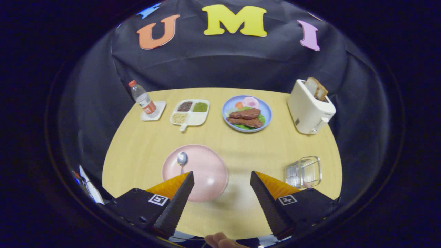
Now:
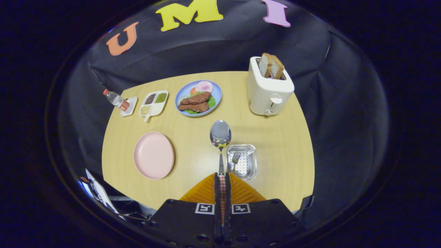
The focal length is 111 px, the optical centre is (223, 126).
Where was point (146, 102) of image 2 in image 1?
[179, 109]
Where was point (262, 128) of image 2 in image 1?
[306, 145]
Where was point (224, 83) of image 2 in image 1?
[267, 102]
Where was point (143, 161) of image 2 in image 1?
hidden
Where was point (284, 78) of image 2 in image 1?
[326, 100]
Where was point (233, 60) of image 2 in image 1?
[268, 80]
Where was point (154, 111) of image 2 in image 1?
[192, 121]
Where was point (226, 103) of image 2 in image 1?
[274, 121]
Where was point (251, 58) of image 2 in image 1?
[298, 81]
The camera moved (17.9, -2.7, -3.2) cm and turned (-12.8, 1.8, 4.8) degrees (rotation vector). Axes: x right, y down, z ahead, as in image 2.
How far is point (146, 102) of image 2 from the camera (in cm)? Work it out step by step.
In image 1: (179, 109)
Lens distortion: too large to triangulate
Depth by eye: about 45.7 cm
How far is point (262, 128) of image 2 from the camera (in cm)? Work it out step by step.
In image 1: (306, 145)
Lens distortion: too large to triangulate
Depth by eye: about 39.4 cm
